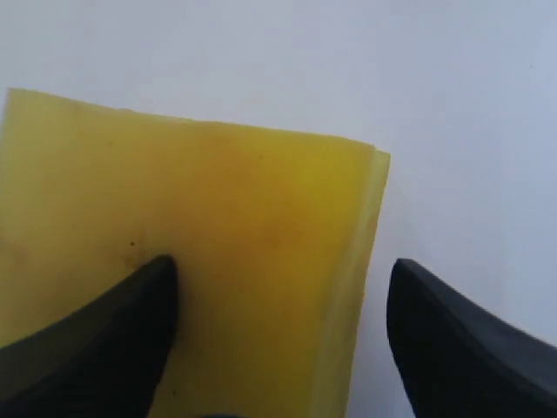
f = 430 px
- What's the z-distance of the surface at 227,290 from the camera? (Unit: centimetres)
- 11.4 cm or so.
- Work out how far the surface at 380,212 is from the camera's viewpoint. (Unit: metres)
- 0.166 m.
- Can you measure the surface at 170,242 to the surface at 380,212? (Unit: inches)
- Somewhere around 3.3 in.
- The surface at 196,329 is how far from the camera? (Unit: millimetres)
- It's 116 mm away.
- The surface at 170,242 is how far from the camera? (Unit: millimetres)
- About 119 mm.
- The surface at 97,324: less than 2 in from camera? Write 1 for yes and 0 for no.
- 0
